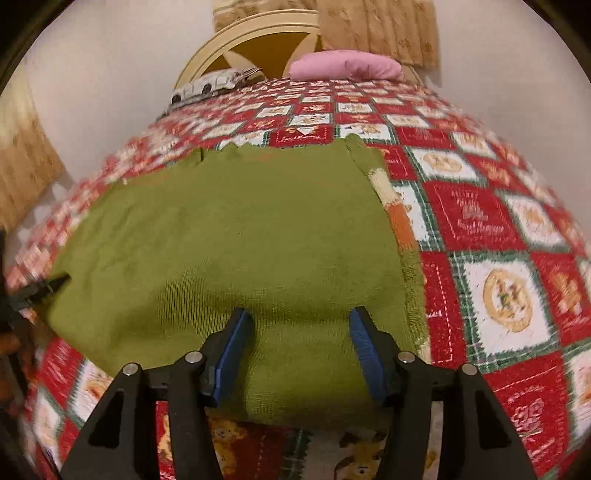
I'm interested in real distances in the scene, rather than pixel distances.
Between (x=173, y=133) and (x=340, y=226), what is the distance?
0.69 metres

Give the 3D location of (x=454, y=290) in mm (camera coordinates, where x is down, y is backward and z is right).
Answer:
(24, -123, 104)

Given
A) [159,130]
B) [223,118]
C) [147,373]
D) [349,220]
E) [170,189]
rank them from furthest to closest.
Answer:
[159,130] > [223,118] > [170,189] > [349,220] > [147,373]

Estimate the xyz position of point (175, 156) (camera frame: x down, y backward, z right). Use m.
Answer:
(-0.190, -0.365, -0.238)

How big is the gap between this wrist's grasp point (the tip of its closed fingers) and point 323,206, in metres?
0.08

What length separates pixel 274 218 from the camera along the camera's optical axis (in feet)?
0.52

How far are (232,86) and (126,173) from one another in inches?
38.34

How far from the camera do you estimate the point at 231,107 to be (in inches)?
24.87

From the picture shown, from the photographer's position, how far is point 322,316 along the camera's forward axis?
0.11m

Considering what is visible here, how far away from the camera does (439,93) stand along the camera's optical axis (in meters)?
1.09

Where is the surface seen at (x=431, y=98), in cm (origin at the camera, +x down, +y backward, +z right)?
(-51.4, -52.0, 44.0)

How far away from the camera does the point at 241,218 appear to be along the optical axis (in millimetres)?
166

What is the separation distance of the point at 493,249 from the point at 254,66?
1713mm

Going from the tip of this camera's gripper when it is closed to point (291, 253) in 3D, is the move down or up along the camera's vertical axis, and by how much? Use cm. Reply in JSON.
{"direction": "up", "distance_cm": 3.7}

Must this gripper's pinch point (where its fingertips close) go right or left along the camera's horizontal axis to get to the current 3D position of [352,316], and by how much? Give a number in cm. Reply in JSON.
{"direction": "right", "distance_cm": 2.5}

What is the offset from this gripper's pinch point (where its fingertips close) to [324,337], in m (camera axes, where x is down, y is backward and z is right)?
(0.004, 0.025, 0.012)

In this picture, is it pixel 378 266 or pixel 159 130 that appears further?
pixel 159 130

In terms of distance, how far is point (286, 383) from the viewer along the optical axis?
0.09 meters

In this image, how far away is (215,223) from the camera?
6.62 inches

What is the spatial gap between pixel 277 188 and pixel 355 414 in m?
0.17

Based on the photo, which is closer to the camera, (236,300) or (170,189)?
(236,300)

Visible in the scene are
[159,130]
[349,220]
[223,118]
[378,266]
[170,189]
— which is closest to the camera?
[378,266]

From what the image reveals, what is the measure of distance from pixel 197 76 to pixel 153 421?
1.98 metres

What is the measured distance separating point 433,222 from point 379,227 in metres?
0.07

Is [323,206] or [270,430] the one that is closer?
[270,430]

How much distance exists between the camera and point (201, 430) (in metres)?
0.04

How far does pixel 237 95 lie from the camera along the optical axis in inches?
34.11
